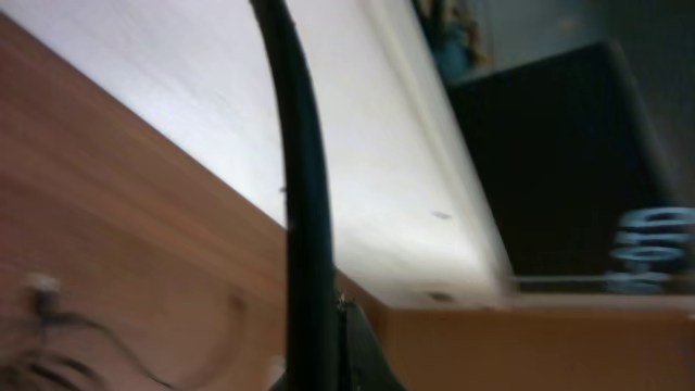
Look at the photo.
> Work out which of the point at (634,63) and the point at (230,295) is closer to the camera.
The point at (230,295).
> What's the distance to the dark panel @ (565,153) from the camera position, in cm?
About 93.1 centimetres.
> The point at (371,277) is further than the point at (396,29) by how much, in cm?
About 59.5 centimetres.
